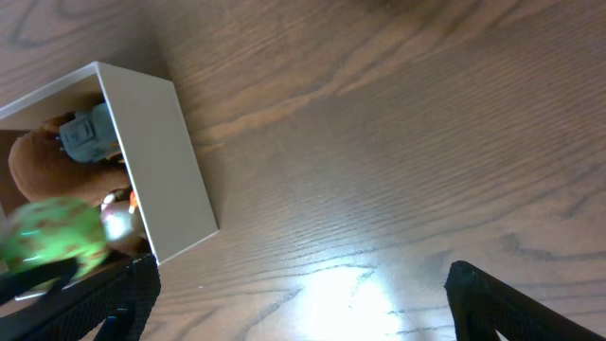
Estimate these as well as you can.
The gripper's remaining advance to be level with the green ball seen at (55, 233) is 16.4 cm.
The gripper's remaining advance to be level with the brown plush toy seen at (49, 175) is 21.2 cm.
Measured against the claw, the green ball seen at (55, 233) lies left.
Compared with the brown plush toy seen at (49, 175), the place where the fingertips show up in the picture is lower.
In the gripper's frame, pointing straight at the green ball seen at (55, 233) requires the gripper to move down.
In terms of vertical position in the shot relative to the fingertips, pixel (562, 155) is further up.
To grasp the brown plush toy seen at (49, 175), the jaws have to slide left.
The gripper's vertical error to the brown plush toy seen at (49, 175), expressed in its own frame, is 6.6 cm down.
